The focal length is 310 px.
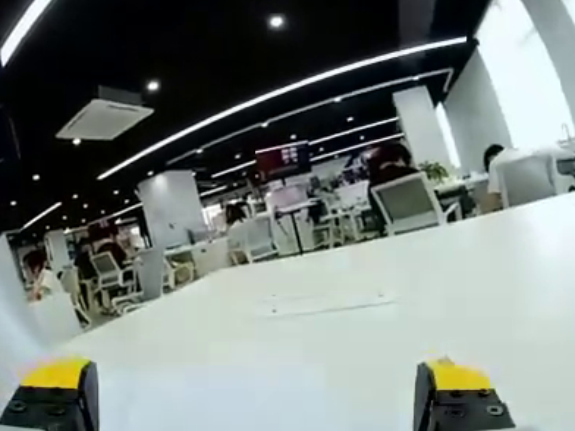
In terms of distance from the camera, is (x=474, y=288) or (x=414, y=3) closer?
(x=474, y=288)

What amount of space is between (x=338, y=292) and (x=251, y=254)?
119.74 inches

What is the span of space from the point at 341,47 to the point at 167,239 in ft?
11.794

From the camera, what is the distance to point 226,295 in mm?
761

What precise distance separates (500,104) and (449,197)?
197.1cm

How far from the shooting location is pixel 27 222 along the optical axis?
3854mm

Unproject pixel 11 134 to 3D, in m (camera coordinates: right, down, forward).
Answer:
(-0.730, -0.235, 0.566)

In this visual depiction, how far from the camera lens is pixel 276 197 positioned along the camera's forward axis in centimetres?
311.5

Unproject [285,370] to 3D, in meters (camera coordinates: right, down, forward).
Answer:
(0.001, 0.177, 0.325)

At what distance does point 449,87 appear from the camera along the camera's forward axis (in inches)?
180.71

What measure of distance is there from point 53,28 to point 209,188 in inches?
135.18

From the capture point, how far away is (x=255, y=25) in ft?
8.399

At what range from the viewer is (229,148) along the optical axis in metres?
4.880

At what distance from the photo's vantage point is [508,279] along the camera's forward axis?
0.373m

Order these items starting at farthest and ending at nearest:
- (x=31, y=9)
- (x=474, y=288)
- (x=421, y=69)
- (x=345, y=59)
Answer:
(x=421, y=69), (x=345, y=59), (x=31, y=9), (x=474, y=288)

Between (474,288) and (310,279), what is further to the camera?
(310,279)

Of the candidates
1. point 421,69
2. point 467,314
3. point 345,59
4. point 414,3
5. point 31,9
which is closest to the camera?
point 467,314

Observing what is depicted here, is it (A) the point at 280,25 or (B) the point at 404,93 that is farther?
(B) the point at 404,93

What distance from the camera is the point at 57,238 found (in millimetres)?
4084

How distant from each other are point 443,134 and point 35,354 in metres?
5.293

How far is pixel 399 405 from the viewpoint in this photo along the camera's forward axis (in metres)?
0.211

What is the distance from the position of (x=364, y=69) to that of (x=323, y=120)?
1362 millimetres

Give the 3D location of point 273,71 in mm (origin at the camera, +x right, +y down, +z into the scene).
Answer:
(-135, -1749, 3476)
